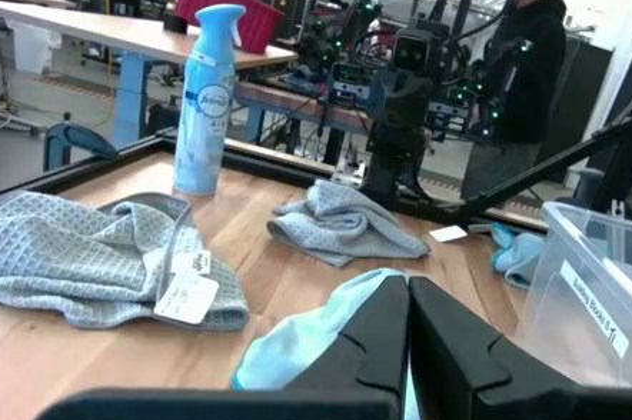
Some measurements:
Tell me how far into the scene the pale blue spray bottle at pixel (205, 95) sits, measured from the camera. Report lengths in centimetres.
Roughly 57.4 cm.
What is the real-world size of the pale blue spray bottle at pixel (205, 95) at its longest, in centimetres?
23.8 cm end to end.
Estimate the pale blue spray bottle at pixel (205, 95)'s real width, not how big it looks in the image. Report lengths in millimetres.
Around 59 mm, I'd say.
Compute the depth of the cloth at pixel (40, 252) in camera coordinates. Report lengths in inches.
14.1 in, roughly.
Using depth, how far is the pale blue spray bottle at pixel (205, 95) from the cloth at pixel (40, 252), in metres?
Looks like 0.286 m.
